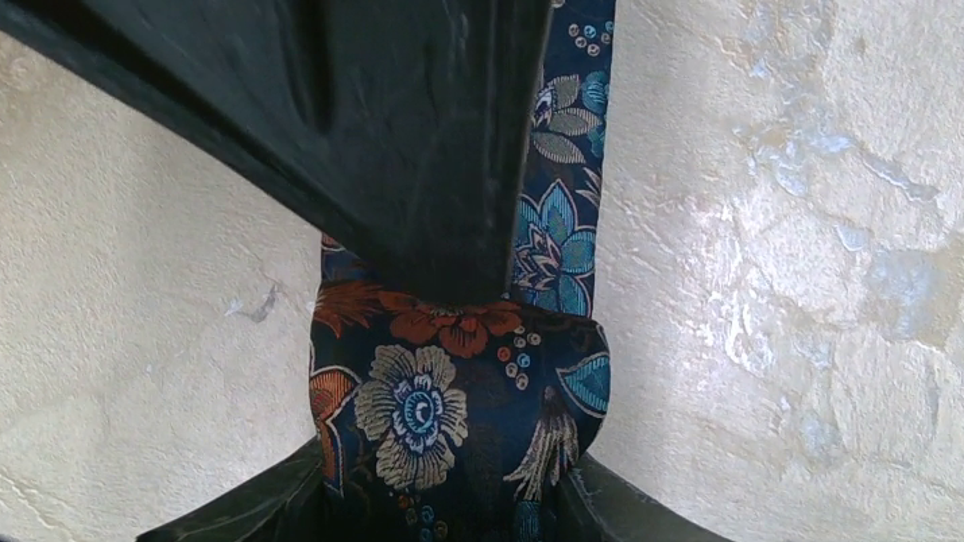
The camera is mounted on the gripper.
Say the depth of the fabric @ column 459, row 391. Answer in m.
0.100 m

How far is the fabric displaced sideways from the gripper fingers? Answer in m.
Right by 0.004 m

